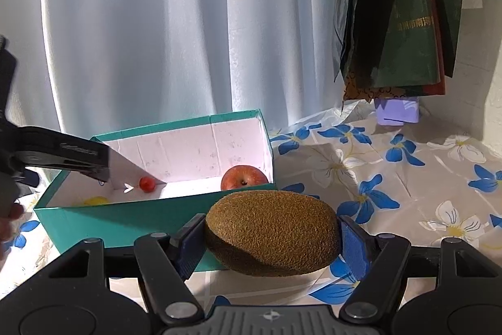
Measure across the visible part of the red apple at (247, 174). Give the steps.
Actual span ≈ 5.5 cm
Edges: (222, 179), (262, 172)
Span in pixels = √((262 − 222)² + (179 − 172)²) = 41 px
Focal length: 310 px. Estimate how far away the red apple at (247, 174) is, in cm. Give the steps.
Distance = focal length × actual span ÷ span in pixels = 310 × 5.5 ÷ 41 = 41.6 cm
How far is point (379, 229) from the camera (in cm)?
35.2
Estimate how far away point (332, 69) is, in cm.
62.2
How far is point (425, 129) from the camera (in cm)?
57.2
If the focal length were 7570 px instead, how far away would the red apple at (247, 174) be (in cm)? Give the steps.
Distance = focal length × actual span ÷ span in pixels = 7570 × 5.5 ÷ 41 = 1015.5 cm
